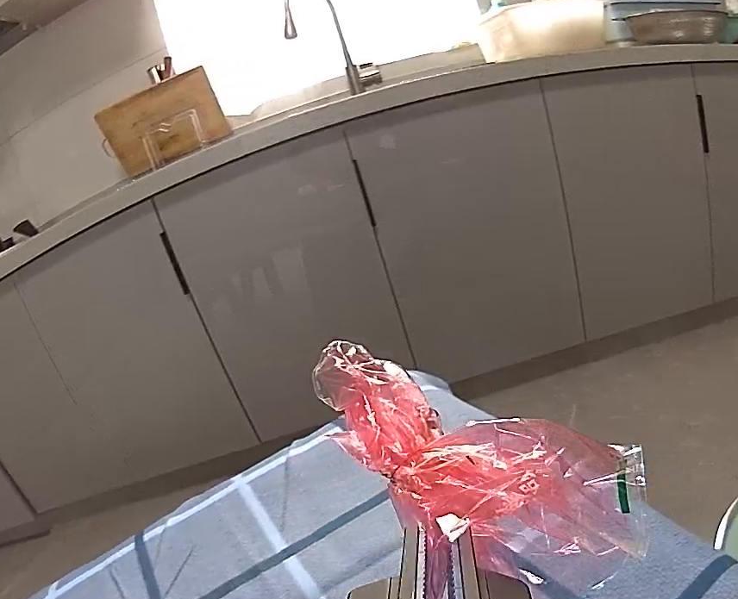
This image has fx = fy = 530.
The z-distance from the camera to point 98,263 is 111 cm.
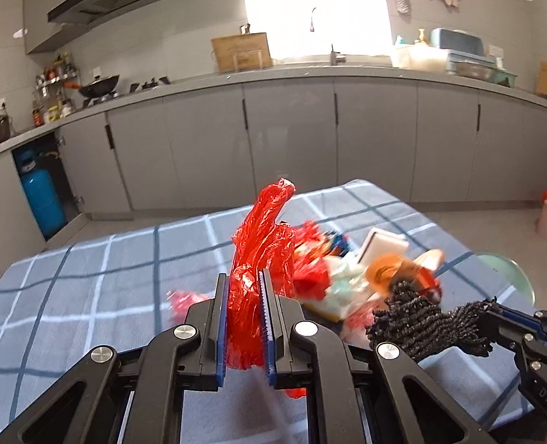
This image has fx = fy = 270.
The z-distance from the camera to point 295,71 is 109 cm.
